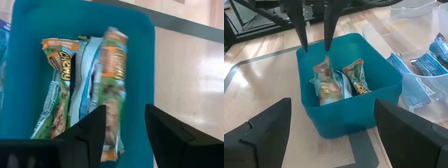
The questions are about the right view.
Question: Does the blue bars near (444, 53) lie closer than 40 cm to the tips of the claw? True or false?
Answer: True

Question: how far is the teal bin near (353, 113) off the gripper line vertically in the hand cam
Answer: 7.3 cm down

Question: Please say if the teal bin near (353, 113) is on the left or right of the tool.
Answer: Right

Question: The teal bin near (353, 113): how far in front of the fingers, along the direction the hand points?
Answer: 10.5 cm

